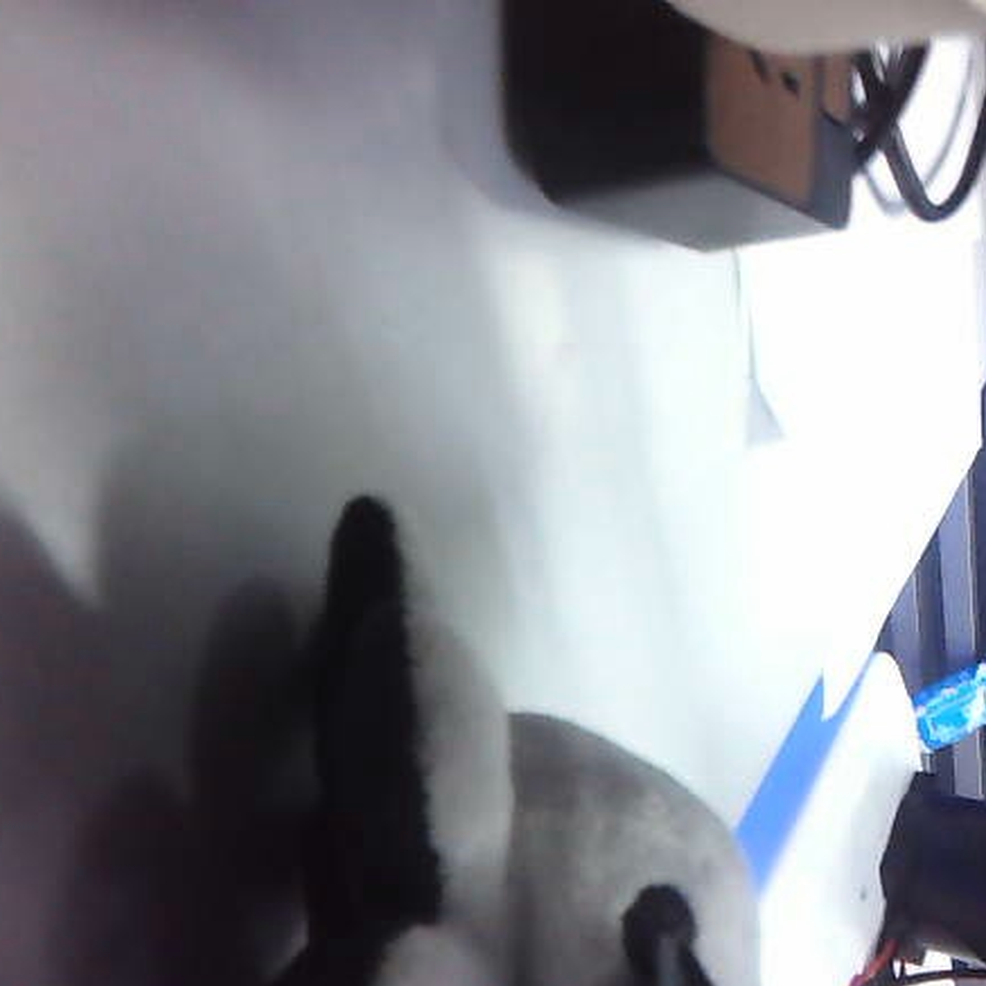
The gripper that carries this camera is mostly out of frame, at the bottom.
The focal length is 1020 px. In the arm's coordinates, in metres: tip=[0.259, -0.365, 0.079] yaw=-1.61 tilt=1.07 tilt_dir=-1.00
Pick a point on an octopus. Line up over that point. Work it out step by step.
Octopus: at (603, 905)
Where the gripper would land: (467, 945)
Gap right in the image ≈ 0.017 m
Gap up in the image ≈ 0.001 m
Image right, in the arm's axes = (cos(yaw), sin(yaw)) = (cos(-1.61), sin(-1.61)) = (-0.039, -0.999)
Image up, in the arm's axes = (-sin(yaw), cos(yaw)) = (0.999, -0.039)
Move = gap right × image right + gap up × image up = 0.017 × (-0.039, -0.999) + 0.001 × (0.999, -0.039) = (0.000, -0.017) m
New position = tip + move = (0.259, -0.365) + (0.000, -0.017) = (0.259, -0.382) m
Length of the move = √(0.000² + (-0.017)²) = 0.017 m
Lined up before the move (within 0.02 m)? 0.017 < 0.02, so yes
